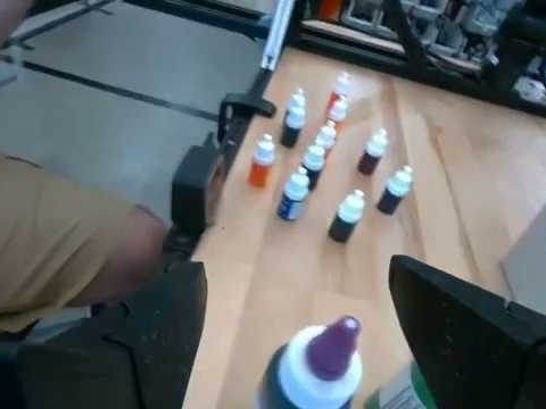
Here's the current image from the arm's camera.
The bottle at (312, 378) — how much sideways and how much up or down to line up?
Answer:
0.5cm right and 4.1cm down
